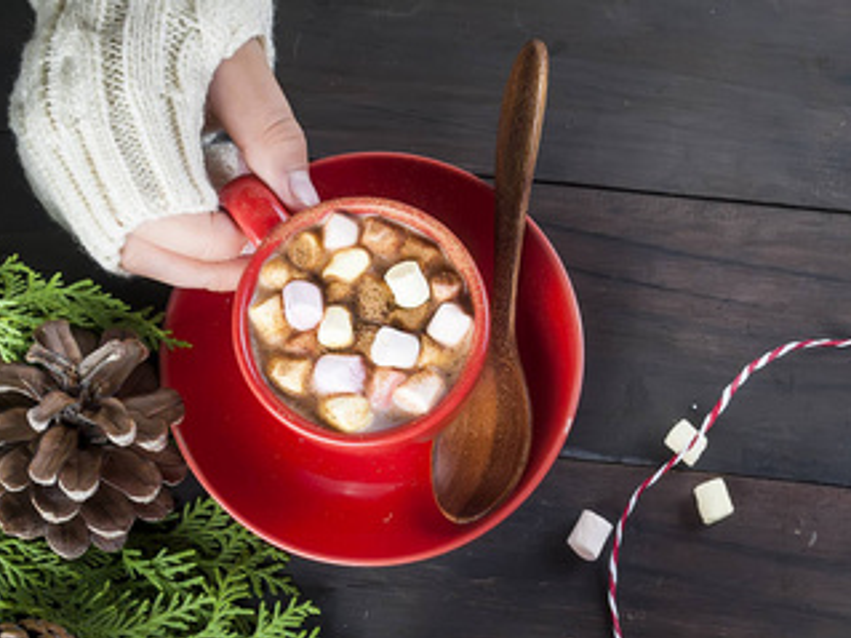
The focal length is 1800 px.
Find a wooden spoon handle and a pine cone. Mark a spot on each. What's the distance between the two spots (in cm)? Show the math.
Wooden spoon handle: pixel (516, 172), depth ≈ 63.1 cm
Pine cone: pixel (73, 439), depth ≈ 62.9 cm
Difference in the image plane ≈ 18.1 cm
Depth difference = 63.1 - 62.9 = 0.2 cm
Straight-line distance = sqrt(difference in the image plane^2 + depth difference^2) = sqrt(18.1^2 + 0.2^2) = 18.1 cm
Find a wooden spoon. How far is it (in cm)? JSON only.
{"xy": [502, 377], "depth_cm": 67.1}
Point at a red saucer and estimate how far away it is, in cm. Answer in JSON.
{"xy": [353, 484], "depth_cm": 68.4}
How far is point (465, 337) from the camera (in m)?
0.644
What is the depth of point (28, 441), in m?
0.633
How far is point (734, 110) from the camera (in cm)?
72.7
